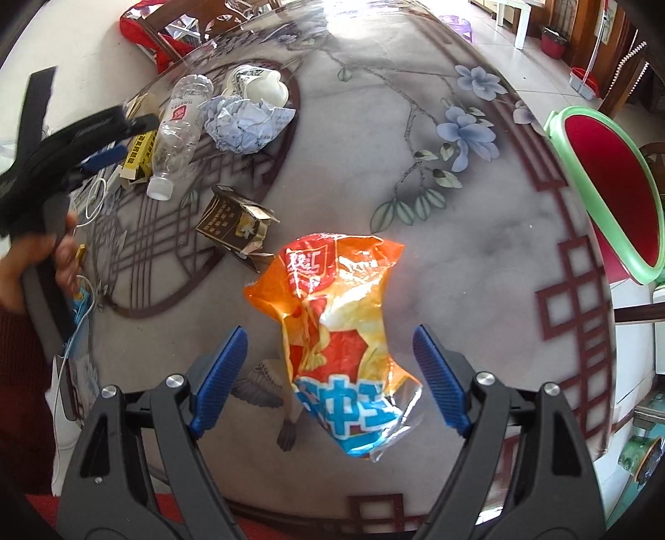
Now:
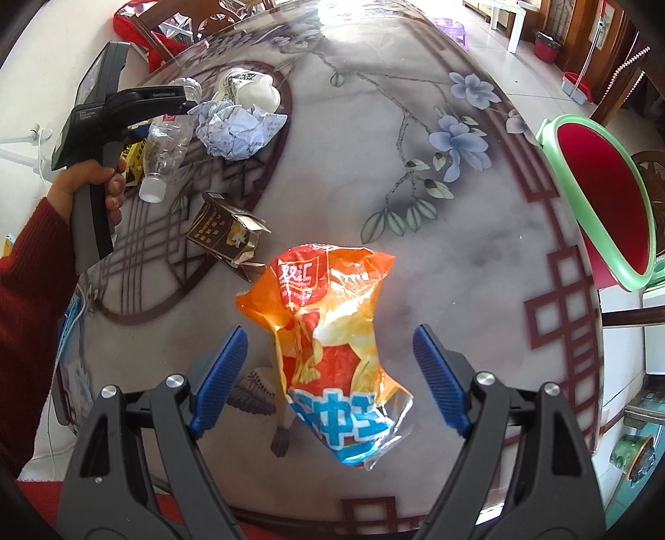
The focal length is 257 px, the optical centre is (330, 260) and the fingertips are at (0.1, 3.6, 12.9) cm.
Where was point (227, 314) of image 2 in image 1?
[236, 305]
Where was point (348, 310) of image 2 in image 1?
[355, 296]
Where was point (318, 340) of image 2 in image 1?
[325, 326]
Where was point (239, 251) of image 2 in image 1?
[248, 242]
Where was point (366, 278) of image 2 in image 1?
[375, 265]
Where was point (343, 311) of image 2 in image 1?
[351, 297]
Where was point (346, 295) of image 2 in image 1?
[354, 281]
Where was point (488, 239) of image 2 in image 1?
[498, 228]
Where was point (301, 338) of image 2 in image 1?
[308, 326]
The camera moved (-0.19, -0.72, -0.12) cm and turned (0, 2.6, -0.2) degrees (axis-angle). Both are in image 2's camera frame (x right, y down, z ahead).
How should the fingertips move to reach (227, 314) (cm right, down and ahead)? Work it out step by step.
Match in image 1: (236, 305)
Lens distortion: small
Without the rotation = (236, 305) rotated by (0, -2.6, 0.2) degrees = (222, 305)
Shift in y = 305 - 314 = -9 px, too small to triangulate
Estimated depth ~ 19.2 cm
Right of the camera ~ -8.3 cm
Down from the camera ~ 4.3 cm
Offset = (right, down, depth) - fingertips = (-8.3, 4.3, 19.2) - (0.1, 3.6, 12.9) = (-8.4, 0.7, 6.3) cm
Between the fingers? no
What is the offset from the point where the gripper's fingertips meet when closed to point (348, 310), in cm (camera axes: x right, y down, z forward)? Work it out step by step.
Match in image 1: (355, 296)
Lens distortion: small
Without the rotation = (355, 296) rotated by (0, -2.6, 0.2) degrees = (343, 296)
Shift in y = 296 - 310 = -14 px
Pixels from centre = 296 - 260 = 36 px
Depth = (focal length * move down - pixels from centre * move ahead) / shift = (257 * (-0.72) - 36 * (-0.12)) / (-14) = (-185.04 - (-4.32)) / (-14) = -180.72 / (-14) = 12.9 cm
Right of the camera = (x - centre x) * depth / focal length = (348 - 330) * 12.9 / 257 = 0.9 cm
Down from the camera = (y - centre y) * depth / focal length = (310 - 260) * 12.9 / 257 = 2.5 cm
Offset = (right, down, depth) - fingertips = (0.9, 2.5, 12.9) - (0.1, 3.6, 12.9) = (0.8, -1.1, 0.0) cm
Between the fingers? maybe
